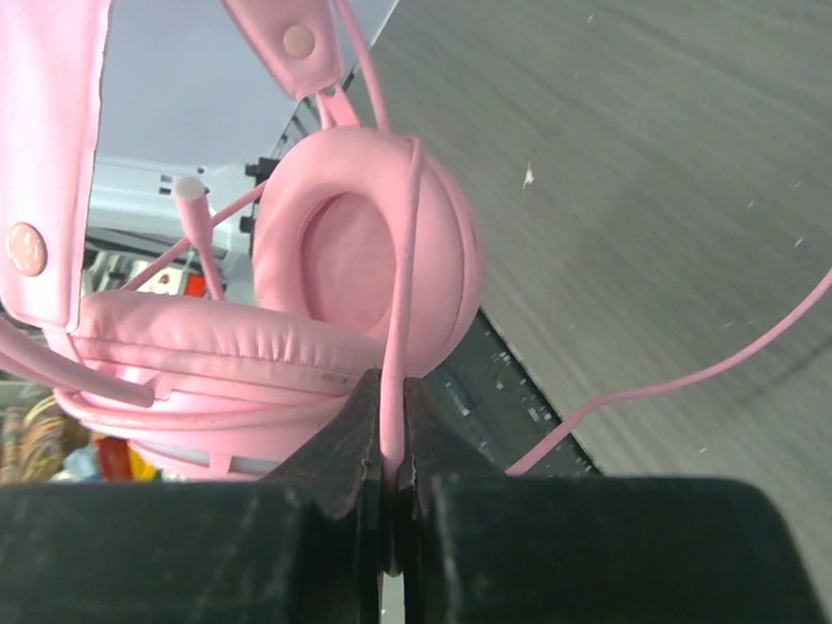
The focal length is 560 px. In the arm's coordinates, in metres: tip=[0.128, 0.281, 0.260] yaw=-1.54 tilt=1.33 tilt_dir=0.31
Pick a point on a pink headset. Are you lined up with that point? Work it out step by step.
Pink headset: pixel (209, 377)
Going straight down, the gripper lands at: (726, 450)
Offset right in the image ≈ -0.020 m
Offset up in the image ≈ 0.000 m
Image right, in the arm's axes = (cos(yaw), sin(yaw)) = (cos(-1.54), sin(-1.54)) = (0.031, -1.000)
Image up, in the arm's axes = (-sin(yaw), cos(yaw)) = (1.000, 0.031)
Move = offset right · image right + offset up · image up = -0.020 · (0.031, -1.000) + 0.000 · (1.000, 0.031) = (-0.001, 0.020) m
Goal = tip + move = (0.128, 0.281) + (-0.001, 0.020) = (0.127, 0.301) m
Distance to move = √((-0.001)² + 0.020²) = 0.02002 m
Lined up (within 0.02 m)? 0.02002 ≥ 0.02, so no
